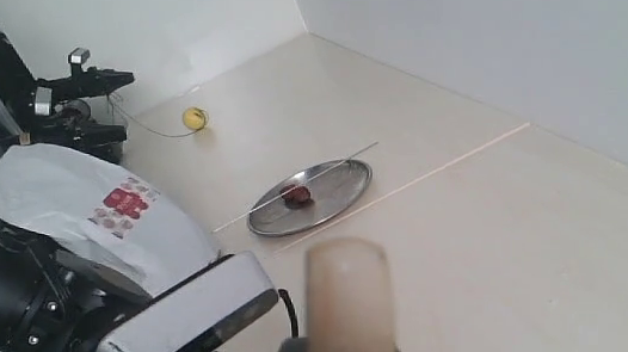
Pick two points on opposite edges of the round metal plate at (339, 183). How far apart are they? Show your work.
Real span ≈ 20.2 cm
Opposite edges: (248, 226), (372, 169)
Span in pixels = √((372 − 248)² + (226 − 169)²) = 136 px
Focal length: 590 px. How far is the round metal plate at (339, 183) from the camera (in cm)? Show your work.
Distance from the camera = focal length × real span / span in pixels = 590 × 20.2 / 136 = 87.6 cm
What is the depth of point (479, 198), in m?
0.697
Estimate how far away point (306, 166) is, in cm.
99.2
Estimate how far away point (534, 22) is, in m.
0.679
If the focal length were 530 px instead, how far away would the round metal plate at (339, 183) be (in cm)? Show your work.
Distance from the camera = focal length × real span / span in pixels = 530 × 20.2 / 136 = 78.7 cm
